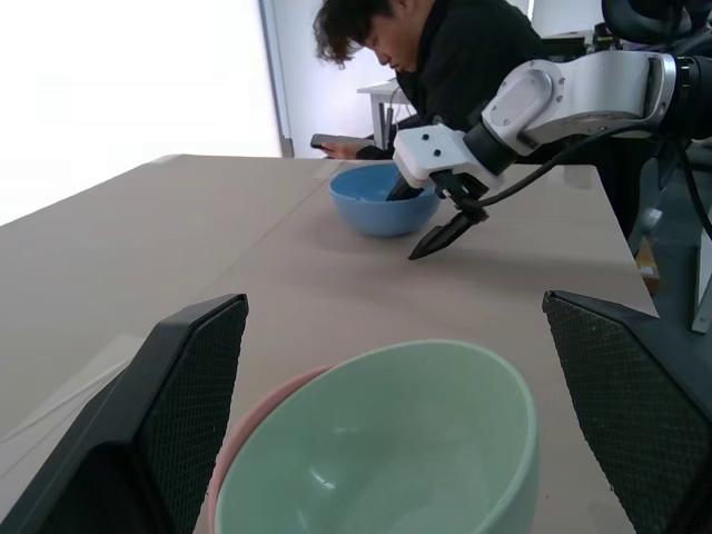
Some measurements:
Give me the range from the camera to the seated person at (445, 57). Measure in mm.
858 millimetres
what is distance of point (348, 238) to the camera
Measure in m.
0.503 metres
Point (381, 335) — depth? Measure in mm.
353 millimetres
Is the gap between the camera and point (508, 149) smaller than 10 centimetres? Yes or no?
No
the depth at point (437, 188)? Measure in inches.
14.8 inches
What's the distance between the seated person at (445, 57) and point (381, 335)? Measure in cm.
70.7 centimetres
